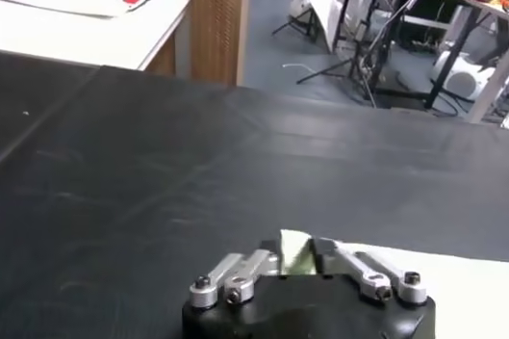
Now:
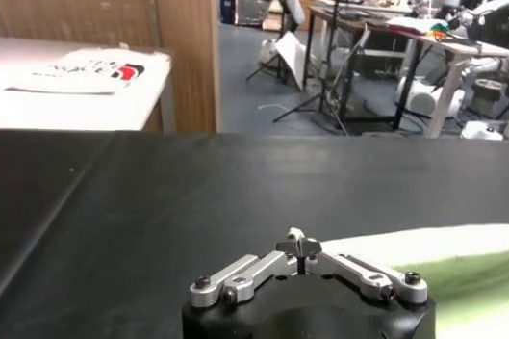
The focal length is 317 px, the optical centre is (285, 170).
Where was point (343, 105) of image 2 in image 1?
[376, 74]
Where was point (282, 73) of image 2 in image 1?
[312, 31]
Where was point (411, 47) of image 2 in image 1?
[458, 18]
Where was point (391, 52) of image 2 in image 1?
[433, 22]
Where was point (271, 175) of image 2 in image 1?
[306, 155]
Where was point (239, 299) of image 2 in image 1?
moved
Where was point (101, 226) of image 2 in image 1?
[44, 208]
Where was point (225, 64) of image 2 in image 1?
[253, 13]
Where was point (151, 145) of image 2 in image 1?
[146, 91]
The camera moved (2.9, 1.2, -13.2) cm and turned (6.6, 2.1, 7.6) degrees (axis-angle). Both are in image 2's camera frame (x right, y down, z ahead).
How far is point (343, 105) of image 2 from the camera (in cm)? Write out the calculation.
Match in image 1: (376, 74)
Lens distortion: small
Without the rotation = (376, 74) rotated by (-6.6, -2.1, -7.6) degrees = (351, 103)
Parallax in x = 351 - 343 = 8 px, too small to triangulate
Depth by eye ~ 236.6 cm
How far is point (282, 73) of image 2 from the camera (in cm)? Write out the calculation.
Match in image 1: (312, 31)
Lens distortion: small
Without the rotation = (312, 31) rotated by (-6.6, -2.1, -7.6) degrees = (284, 71)
Parallax in x = 284 - 282 = 2 px, too small to triangulate
Depth by eye ~ 356.9 cm
